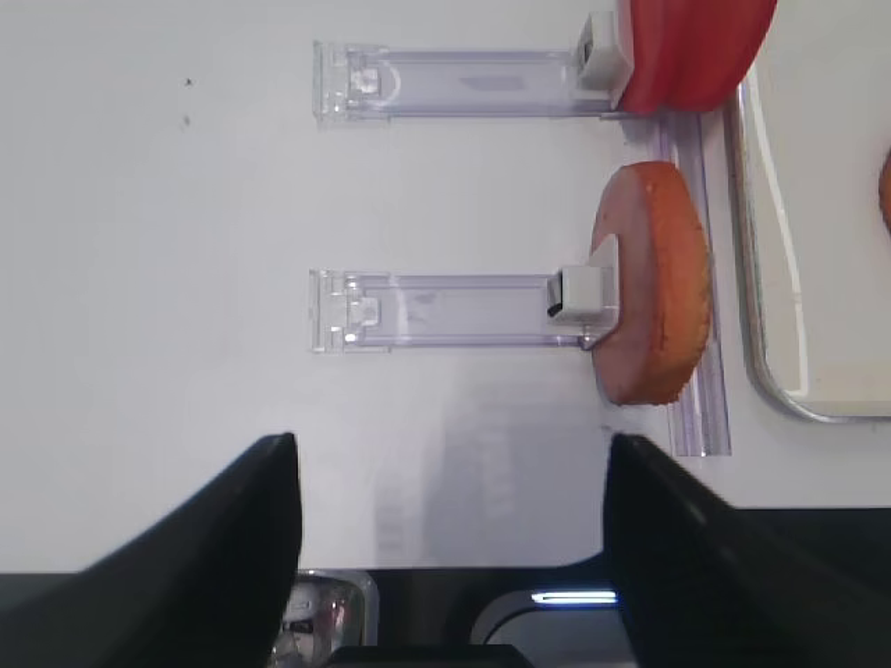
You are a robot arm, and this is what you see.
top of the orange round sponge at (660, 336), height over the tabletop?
101 mm

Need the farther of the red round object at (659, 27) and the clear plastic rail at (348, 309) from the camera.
the clear plastic rail

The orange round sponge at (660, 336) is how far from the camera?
226 mm

